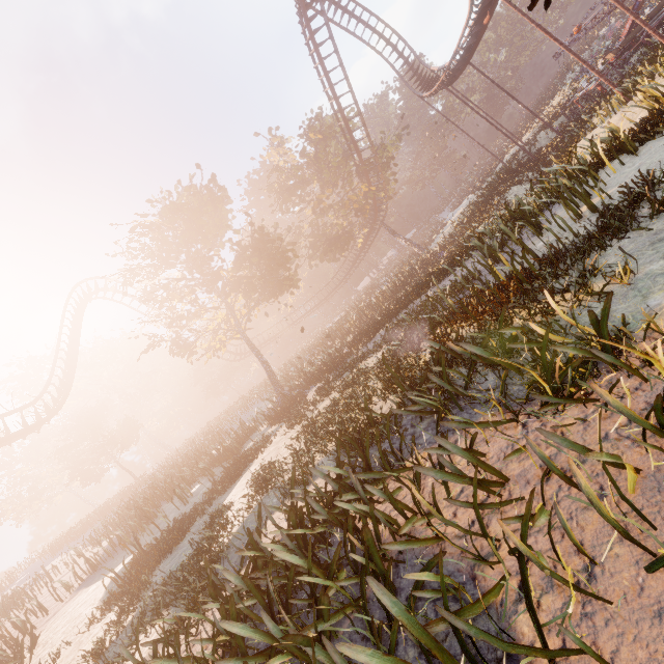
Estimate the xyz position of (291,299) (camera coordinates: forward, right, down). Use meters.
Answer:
(76.50, -9.44, -7.53)

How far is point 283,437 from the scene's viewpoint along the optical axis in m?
13.4

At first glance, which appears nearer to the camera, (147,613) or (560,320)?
(560,320)

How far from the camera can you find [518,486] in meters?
2.78

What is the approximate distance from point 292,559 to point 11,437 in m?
25.7

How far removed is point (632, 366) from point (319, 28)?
31415 millimetres

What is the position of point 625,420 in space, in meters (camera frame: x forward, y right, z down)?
(2.71, 2.39, 0.72)

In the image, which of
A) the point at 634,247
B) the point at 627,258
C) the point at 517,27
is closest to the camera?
the point at 627,258

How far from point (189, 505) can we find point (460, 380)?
14.2m

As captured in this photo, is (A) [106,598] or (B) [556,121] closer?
(A) [106,598]

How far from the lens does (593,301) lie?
4.44 m

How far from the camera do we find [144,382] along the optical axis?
169ft

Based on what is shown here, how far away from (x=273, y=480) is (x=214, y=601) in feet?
16.3

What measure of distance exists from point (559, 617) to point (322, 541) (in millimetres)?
3200

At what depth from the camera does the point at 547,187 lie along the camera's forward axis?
37.9 ft

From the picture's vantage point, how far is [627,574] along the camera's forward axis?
1881mm

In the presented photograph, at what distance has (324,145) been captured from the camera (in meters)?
33.8

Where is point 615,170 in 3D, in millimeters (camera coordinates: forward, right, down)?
(8273, 7071, -4020)

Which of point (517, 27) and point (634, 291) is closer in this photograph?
point (634, 291)

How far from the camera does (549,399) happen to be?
3.12 meters

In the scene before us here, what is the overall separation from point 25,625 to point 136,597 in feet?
31.3

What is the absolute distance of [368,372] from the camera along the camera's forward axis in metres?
11.1

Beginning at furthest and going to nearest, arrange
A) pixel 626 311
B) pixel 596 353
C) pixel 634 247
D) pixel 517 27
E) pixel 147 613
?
pixel 517 27 → pixel 147 613 → pixel 634 247 → pixel 626 311 → pixel 596 353
